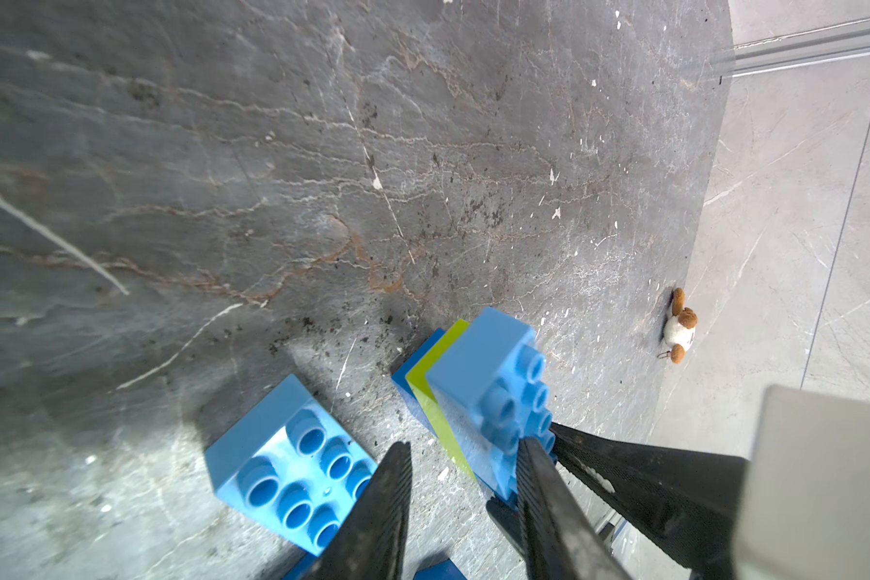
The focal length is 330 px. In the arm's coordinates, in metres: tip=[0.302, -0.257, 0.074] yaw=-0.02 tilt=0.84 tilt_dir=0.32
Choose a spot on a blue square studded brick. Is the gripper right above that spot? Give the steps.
Blue square studded brick: at (289, 469)
Where the gripper would land: (360, 386)
Offset right in the image ≈ -0.035 m
Offset up in the image ≈ -0.006 m
Image right, in the arm's axes = (cos(yaw), sin(yaw)) = (cos(-0.02), sin(-0.02)) = (1.000, -0.020)
Image up, in the arm's axes = (-sin(yaw), cos(yaw)) = (0.020, 1.000)
Move = offset right × image right + offset up × image up = -0.035 × (1.000, -0.020) + (-0.006) × (0.020, 1.000) = (-0.035, -0.005) m
Target = tip + move = (0.302, -0.257) + (-0.035, -0.005) = (0.267, -0.262) m
Length of the move = √((-0.035)² + (-0.005)²) = 0.035 m
Lined up (within 0.02 m)? 0.035 ≥ 0.02, so no
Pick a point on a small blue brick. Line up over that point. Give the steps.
Small blue brick: at (399, 378)
Where the gripper would land: (360, 386)
Offset right in the image ≈ 0.017 m
Offset up in the image ≈ -0.003 m
Image right, in the arm's axes = (cos(yaw), sin(yaw)) = (cos(-0.02), sin(-0.02)) = (1.000, -0.020)
Image up, in the arm's axes = (-sin(yaw), cos(yaw)) = (0.020, 1.000)
Move = offset right × image right + offset up × image up = 0.017 × (1.000, -0.020) + (-0.003) × (0.020, 1.000) = (0.017, -0.003) m
Target = tip + move = (0.302, -0.257) + (0.017, -0.003) = (0.319, -0.260) m
Length of the move = √(0.017² + (-0.003)²) = 0.017 m
Lined up before moving (within 0.02 m)? 0.017 < 0.02, so yes
